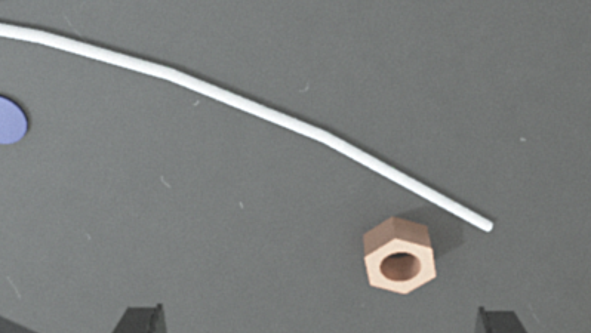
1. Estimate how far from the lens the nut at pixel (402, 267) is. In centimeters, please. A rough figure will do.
About 27 cm from the camera.
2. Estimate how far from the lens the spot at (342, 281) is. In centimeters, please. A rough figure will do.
About 28 cm from the camera.
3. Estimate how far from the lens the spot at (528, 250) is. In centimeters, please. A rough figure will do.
About 27 cm from the camera.
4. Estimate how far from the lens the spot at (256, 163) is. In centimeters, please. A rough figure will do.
About 25 cm from the camera.
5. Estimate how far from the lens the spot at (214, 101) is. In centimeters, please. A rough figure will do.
About 24 cm from the camera.
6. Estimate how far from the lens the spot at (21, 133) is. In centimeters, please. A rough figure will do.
About 24 cm from the camera.
